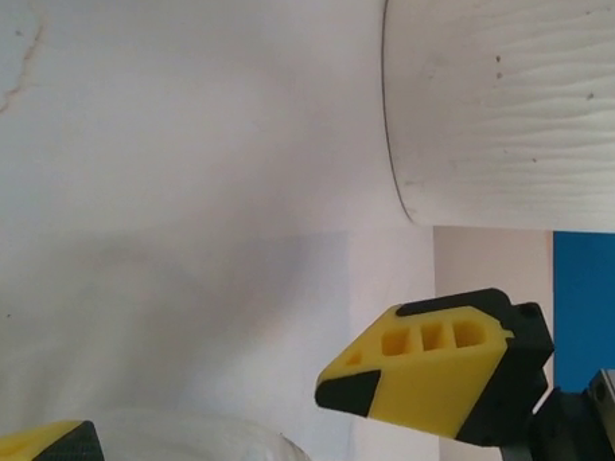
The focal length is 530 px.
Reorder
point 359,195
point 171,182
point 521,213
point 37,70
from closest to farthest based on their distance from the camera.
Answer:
point 37,70, point 171,182, point 359,195, point 521,213

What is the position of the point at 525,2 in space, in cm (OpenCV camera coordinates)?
(14.1, -14.8, 33.5)

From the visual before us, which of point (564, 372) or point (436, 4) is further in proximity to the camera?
point (564, 372)

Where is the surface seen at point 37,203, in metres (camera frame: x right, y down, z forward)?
(-0.056, -0.006, 0.116)

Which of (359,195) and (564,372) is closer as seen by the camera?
(359,195)

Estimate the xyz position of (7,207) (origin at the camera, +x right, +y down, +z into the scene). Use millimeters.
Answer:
(-59, -4, 110)

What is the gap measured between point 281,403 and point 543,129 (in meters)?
0.247

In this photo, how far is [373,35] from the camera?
1.171ft

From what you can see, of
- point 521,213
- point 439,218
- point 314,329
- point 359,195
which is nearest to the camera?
point 314,329

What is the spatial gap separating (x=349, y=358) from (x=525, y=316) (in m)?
0.059

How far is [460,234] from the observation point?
61.2 cm

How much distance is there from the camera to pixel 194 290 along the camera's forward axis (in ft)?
0.544

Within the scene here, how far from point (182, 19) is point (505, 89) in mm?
246

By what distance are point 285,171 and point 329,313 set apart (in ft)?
0.274

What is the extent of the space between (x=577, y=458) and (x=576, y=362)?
1.619 ft

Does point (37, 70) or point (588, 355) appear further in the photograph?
point (588, 355)

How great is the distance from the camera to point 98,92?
0.133 meters

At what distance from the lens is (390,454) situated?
0.381 meters

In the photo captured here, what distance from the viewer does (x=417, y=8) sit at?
0.371m

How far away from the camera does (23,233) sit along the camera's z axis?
0.113 meters

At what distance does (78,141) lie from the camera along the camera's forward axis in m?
0.127

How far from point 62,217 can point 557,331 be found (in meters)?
0.587

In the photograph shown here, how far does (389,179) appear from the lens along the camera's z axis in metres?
0.393
